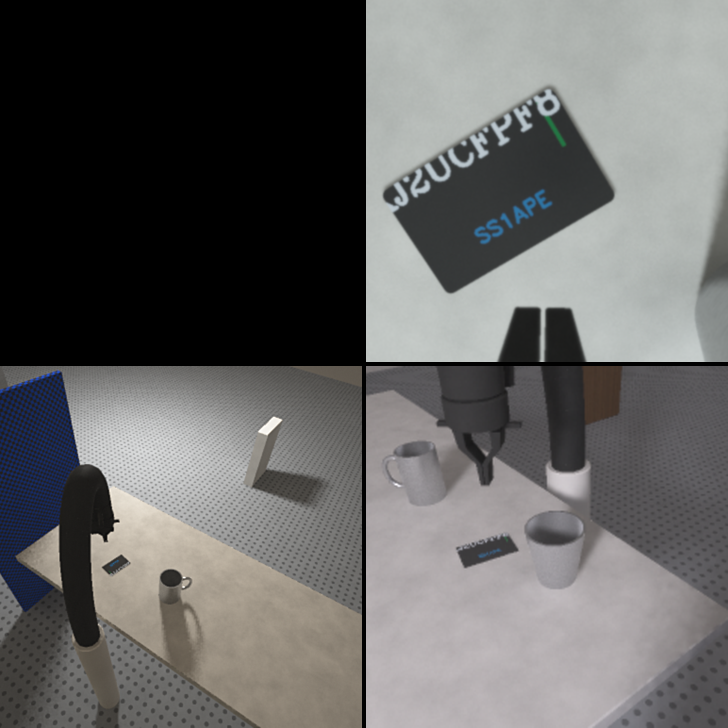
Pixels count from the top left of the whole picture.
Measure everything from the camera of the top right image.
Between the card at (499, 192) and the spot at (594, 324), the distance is 7 cm.
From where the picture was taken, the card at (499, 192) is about 23 cm away.
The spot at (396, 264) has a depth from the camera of 23 cm.
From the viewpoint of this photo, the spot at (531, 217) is 23 cm away.
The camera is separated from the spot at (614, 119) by 22 cm.
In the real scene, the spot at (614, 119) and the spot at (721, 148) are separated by 5 cm, point to point.
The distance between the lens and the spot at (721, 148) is 22 cm.
